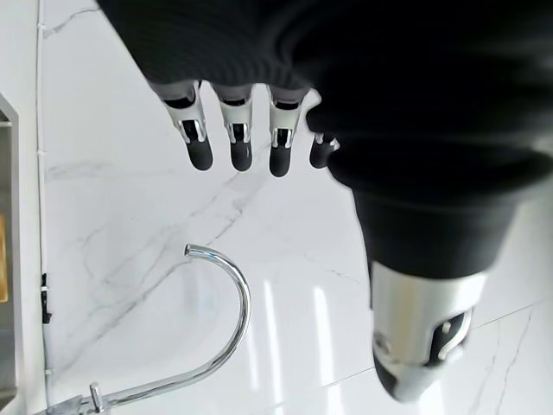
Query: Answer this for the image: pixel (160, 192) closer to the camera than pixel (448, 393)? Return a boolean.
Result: true
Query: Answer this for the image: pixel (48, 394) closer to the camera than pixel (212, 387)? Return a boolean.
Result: true
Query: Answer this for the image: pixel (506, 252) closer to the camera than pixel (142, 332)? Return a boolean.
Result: false
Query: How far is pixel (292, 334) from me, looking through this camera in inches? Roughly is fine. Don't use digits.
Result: twenty-four inches
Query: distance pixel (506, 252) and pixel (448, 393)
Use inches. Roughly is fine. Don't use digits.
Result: twenty-one inches
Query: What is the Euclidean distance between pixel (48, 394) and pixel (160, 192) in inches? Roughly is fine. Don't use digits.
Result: fifteen inches
